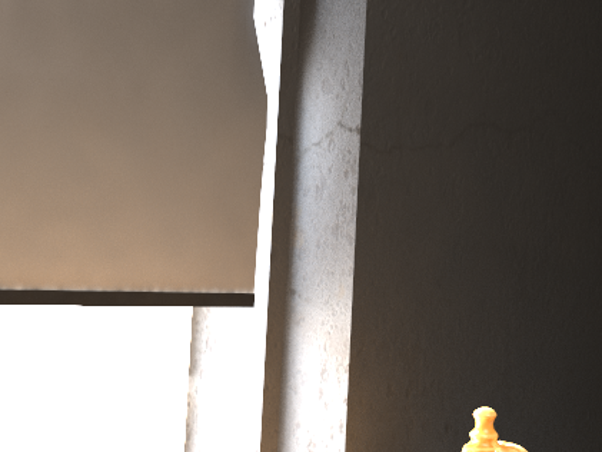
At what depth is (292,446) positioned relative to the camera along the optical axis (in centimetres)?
280

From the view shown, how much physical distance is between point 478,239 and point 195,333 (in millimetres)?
689

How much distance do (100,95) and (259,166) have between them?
0.43 meters

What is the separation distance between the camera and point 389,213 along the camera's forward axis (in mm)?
2734

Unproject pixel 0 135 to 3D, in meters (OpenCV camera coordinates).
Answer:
(-0.57, -0.17, 2.36)

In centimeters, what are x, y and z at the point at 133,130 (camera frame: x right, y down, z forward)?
(-34, -19, 255)

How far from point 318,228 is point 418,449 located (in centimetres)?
52

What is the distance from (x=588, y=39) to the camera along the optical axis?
314 centimetres

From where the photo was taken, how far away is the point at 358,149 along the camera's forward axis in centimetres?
267

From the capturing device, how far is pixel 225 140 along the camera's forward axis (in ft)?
8.88

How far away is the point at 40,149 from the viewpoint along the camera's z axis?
7.94 feet

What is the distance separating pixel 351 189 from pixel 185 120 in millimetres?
376

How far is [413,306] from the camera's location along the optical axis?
2.79 m

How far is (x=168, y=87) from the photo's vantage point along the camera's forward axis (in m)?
2.60

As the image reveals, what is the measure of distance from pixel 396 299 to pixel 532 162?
20.6 inches

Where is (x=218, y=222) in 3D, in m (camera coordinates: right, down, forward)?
(-0.18, -0.01, 2.71)

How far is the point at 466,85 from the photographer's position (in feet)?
9.42

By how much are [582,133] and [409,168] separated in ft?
1.91
